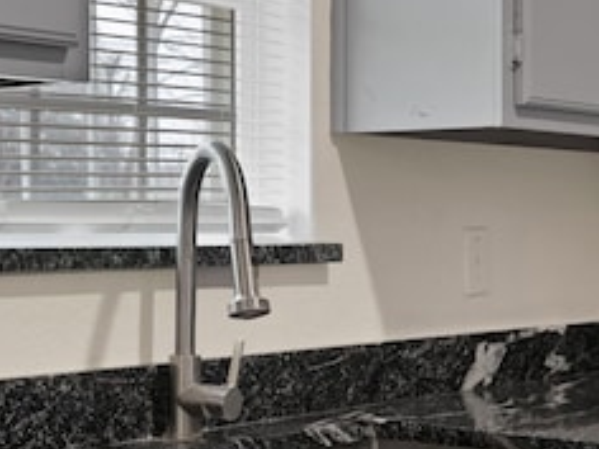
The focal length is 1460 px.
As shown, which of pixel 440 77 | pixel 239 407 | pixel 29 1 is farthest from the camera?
pixel 440 77

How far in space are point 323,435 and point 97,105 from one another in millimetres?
586

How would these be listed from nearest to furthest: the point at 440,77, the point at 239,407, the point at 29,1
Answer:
the point at 29,1
the point at 239,407
the point at 440,77

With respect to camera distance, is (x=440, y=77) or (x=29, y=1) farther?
(x=440, y=77)

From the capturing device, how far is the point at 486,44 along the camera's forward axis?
7.45 ft

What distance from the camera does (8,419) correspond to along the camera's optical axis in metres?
1.84

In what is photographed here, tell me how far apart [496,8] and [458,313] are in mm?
648

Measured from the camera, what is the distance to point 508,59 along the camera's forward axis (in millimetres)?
2259

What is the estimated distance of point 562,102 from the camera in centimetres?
236

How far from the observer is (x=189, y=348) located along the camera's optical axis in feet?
6.60

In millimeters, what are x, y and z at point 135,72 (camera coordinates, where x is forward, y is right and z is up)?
(2208, -249, 231)

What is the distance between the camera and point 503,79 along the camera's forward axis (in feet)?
7.41

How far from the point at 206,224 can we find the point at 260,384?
26 centimetres

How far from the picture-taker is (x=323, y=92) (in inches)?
94.7

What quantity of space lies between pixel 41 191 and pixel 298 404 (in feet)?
1.81

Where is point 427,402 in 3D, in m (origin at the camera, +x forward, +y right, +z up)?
(2.50, 0.22, -0.30)

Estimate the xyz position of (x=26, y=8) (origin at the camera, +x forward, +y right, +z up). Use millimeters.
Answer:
(1519, -286, 227)

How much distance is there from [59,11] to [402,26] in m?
0.91

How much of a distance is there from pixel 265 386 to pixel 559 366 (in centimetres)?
90

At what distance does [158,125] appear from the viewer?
2.25 metres

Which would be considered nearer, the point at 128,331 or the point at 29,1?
the point at 29,1

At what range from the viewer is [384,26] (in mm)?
2382
